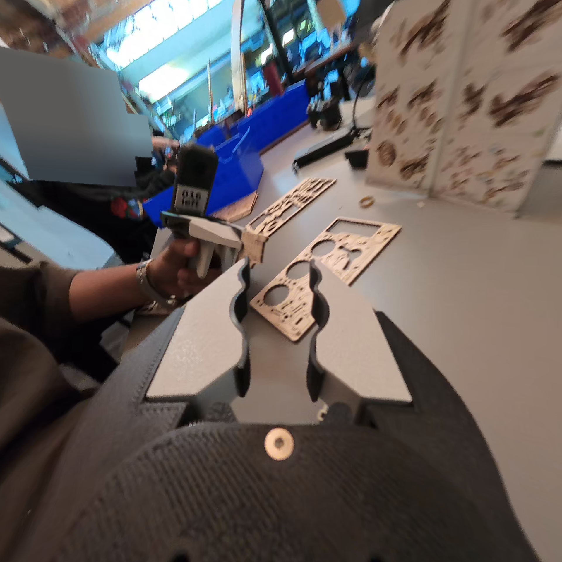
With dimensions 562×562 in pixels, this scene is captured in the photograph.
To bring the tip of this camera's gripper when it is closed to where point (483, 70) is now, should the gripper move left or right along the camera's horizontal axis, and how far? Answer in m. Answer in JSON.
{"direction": "right", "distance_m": 0.160}

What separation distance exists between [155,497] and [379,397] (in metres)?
0.054

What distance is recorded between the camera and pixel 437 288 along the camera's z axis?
0.604ft

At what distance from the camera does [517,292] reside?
0.156 meters

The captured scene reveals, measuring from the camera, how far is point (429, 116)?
230 mm

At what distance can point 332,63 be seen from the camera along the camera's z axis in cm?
242.8

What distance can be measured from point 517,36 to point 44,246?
4716 millimetres

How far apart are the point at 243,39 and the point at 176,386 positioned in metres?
6.942

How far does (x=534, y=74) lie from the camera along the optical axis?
161 millimetres

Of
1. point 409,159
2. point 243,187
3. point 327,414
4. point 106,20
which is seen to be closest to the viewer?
point 327,414

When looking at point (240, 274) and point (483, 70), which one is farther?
point (483, 70)

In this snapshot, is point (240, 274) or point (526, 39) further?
point (526, 39)

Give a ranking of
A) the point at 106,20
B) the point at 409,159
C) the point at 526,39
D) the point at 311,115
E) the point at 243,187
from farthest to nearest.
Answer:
1. the point at 106,20
2. the point at 311,115
3. the point at 243,187
4. the point at 409,159
5. the point at 526,39

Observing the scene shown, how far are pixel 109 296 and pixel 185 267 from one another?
0.456ft

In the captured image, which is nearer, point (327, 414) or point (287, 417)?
point (327, 414)

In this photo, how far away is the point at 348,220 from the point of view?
0.986 feet

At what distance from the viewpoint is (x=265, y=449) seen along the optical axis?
0.049m

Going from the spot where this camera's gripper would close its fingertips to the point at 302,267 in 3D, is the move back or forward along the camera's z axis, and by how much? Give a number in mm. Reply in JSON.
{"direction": "forward", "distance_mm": 130}

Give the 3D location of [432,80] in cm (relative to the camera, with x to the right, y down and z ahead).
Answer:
(13.9, -18.4, 21.7)

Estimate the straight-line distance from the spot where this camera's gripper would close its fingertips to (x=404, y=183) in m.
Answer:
0.217

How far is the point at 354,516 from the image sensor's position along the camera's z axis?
0.041 metres

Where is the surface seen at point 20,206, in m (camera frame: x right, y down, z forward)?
(-3.636, -1.041, 3.296)

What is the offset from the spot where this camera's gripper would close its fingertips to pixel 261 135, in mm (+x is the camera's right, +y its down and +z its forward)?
(-70, -506, 691)

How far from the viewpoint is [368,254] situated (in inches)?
9.54

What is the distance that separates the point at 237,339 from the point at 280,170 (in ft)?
1.983

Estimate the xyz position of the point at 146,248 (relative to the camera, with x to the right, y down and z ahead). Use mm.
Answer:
(-657, -158, 1155)

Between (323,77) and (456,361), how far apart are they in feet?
11.405
